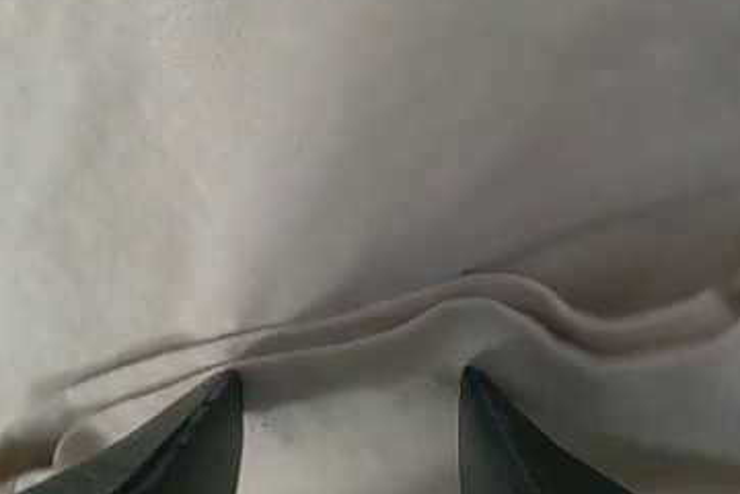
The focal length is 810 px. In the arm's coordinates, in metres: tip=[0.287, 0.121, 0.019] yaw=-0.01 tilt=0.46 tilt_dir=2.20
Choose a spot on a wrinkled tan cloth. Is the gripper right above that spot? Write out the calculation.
Wrinkled tan cloth: at (609, 106)
Where the gripper would land: (350, 391)
Error right in the picture ≈ 0.039 m
Error up in the picture ≈ 0.055 m
Picture right, in the arm's axes = (cos(yaw), sin(yaw)) = (cos(-0.01), sin(-0.01)) = (1.000, -0.010)
Picture up, in the arm's axes = (-sin(yaw), cos(yaw)) = (0.010, 1.000)
Move = error right × picture right + error up × picture up = 0.039 × (1.000, -0.010) + 0.055 × (0.010, 1.000) = (0.040, 0.055) m
Target = tip + move = (0.287, 0.121) + (0.040, 0.055) = (0.327, 0.176) m
Distance to move = √(0.040² + 0.055²) = 0.068 m
Lined up (within 0.02 m)? 0.068 ≥ 0.02, so no
